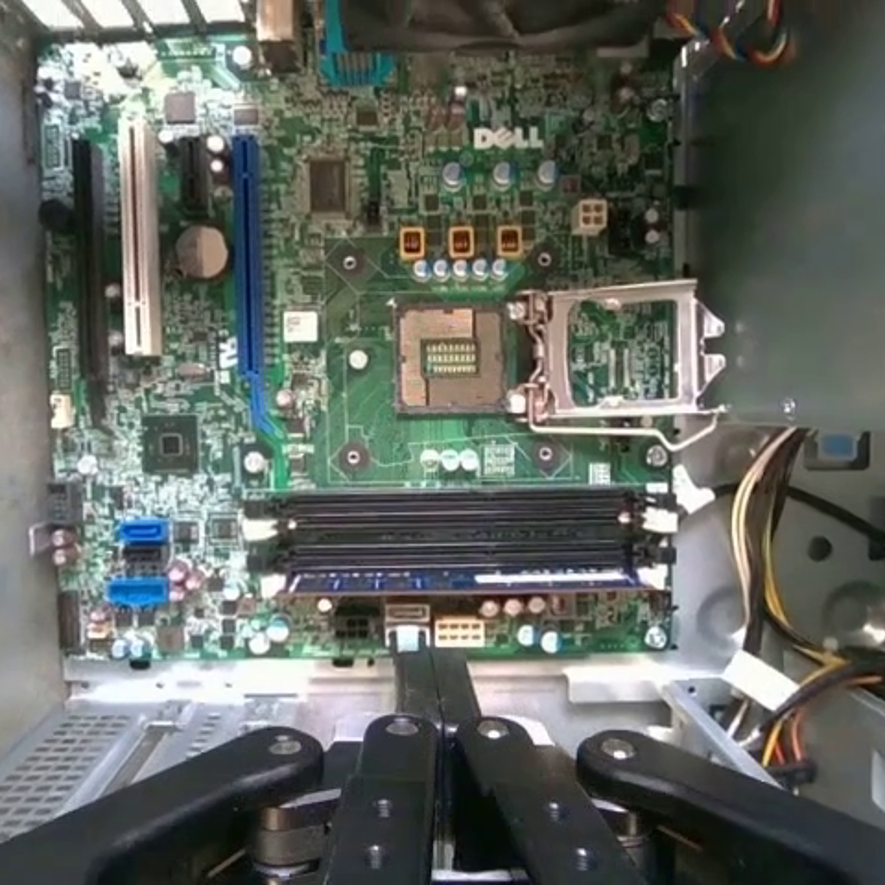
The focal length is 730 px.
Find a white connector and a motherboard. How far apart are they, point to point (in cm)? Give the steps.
White connector: at (139, 139), depth ~ 26.7 cm
Motherboard: at (297, 244), depth ~ 28.3 cm
Offset in the image plane ~ 6.7 cm
Depth offset = 28.3 - 26.7 = 1.6 cm
Total distance = sqrt(offset in the image plane**2 + depth offset**2) = sqrt(6.7**2 + 1.6**2) = 6.9 cm
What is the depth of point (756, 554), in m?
0.286
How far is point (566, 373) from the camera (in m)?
0.277
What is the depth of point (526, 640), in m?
0.282
